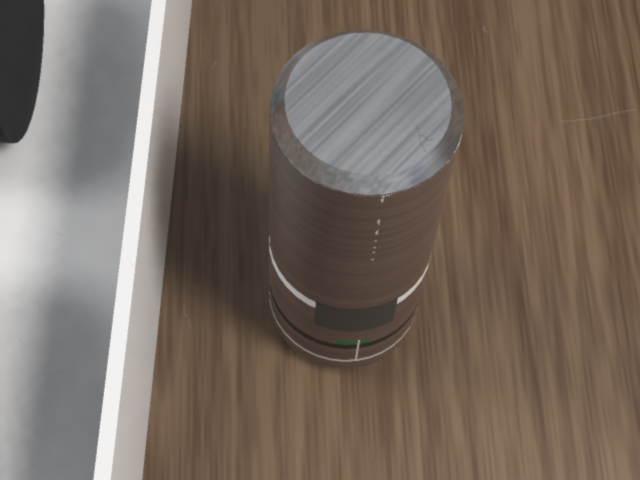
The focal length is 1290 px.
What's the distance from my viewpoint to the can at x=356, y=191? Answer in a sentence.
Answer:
It's about 13.3 inches away.
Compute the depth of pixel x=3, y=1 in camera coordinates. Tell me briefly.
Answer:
About 17.1 inches from the camera.
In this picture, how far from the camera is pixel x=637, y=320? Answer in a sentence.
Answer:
I'd say 18.4 inches.
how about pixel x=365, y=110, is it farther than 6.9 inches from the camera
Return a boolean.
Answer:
True
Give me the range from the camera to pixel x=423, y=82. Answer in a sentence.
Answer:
It's roughly 13.8 inches from the lens.
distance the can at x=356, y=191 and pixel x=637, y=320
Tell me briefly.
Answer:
Approximately 6.8 inches.
